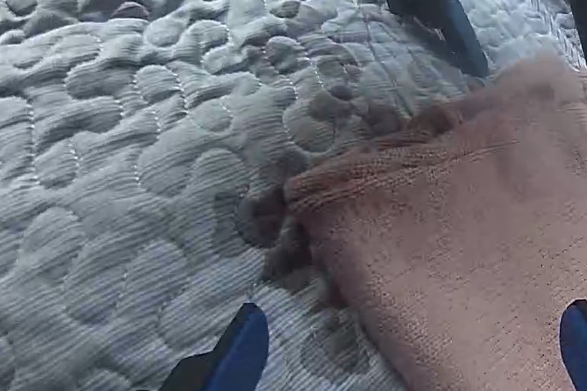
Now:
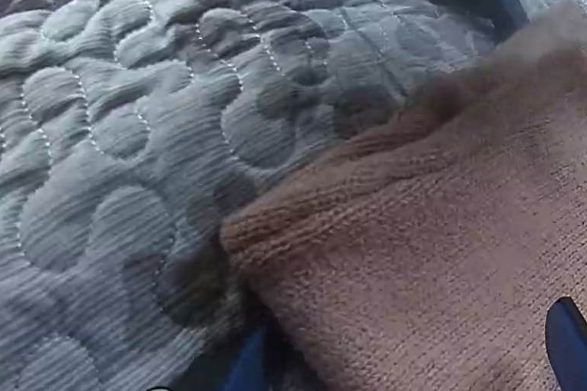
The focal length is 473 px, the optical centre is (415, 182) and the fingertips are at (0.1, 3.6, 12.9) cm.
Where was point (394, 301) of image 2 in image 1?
[399, 246]
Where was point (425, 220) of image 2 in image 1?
[423, 196]
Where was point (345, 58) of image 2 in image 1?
[371, 83]
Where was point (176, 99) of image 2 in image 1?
[250, 99]
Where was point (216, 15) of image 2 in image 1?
[278, 42]
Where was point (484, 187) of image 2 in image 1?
[466, 181]
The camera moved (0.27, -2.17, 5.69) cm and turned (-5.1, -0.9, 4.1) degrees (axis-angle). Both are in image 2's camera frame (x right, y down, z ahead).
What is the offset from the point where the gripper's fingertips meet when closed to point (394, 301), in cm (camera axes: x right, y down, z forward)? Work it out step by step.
Same point in image 1: (399, 246)
Lens distortion: small
Without the rotation = (399, 246) rotated by (5.1, 0.9, -4.1) degrees = (410, 204)
Parallax in y = 204 − 301 = -97 px
Pixels from centre = 204 − 182 = 22 px
Depth = (focal length × move down − pixels from centre × move ahead) / parallax = (473 × (-2.17) − 22 × 5.69) / (-97) = (-1026.41 − 125.18) / (-97) = -1151.59 / (-97) = 11.9 cm
Right of the camera = (x − centre x) × depth / focal length = (394 − 415) × 11.9 / 473 = -0.5 cm
Down from the camera = (y − centre y) × depth / focal length = (301 − 182) × 11.9 / 473 = 3.0 cm
From the fingertips = (right, down, depth) − fingertips = (-0.5, 3.0, 11.9) − (0.1, 3.6, 12.9) = (-0.6, -0.6, -1.0) cm
Would closing now pinch that exact spot? yes
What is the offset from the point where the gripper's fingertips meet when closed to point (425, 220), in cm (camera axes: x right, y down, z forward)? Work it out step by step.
Same point in image 1: (423, 196)
Lens distortion: small
Without the rotation = (423, 196) rotated by (5.1, 0.9, -4.1) degrees = (430, 153)
Parallax in y = 153 − 220 = -67 px
Pixels from centre = 153 − 182 = -29 px
Depth = (focal length × move down − pixels from centre × move ahead) / parallax = (473 × (-2.17) − (-29) × 5.69) / (-67) = (-1026.41 − (-165.01)) / (-67) = -861.4 / (-67) = 12.9 cm
Right of the camera = (x − centre x) × depth / focal length = (425 − 415) × 12.9 / 473 = 0.3 cm
Down from the camera = (y − centre y) × depth / focal length = (220 − 182) × 12.9 / 473 = 1.0 cm
From the fingertips = (right, down, depth) − fingertips = (0.3, 1.0, 12.9) − (0.1, 3.6, 12.9) = (0.2, -2.6, 0.0) cm
Would closing now pinch that exact spot? no
